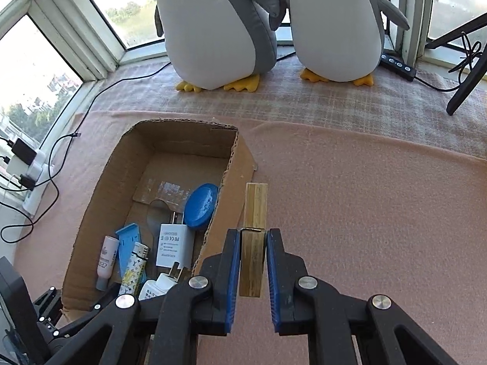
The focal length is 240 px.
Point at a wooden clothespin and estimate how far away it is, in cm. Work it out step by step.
Position in the image: (254, 238)
Opposite edges: (249, 297), (257, 182)
Size in pixels = √((257 - 249)² + (297 - 182)²) = 115 px
Actual size ≈ 5.9 cm
Distance = focal length × actual size / size in pixels = 240 × 5.9 / 115 = 12.3 cm
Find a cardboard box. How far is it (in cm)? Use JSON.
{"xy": [104, 192], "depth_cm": 25.6}
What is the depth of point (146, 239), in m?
0.264
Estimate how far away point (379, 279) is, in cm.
18.2
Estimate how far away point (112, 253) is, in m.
0.247
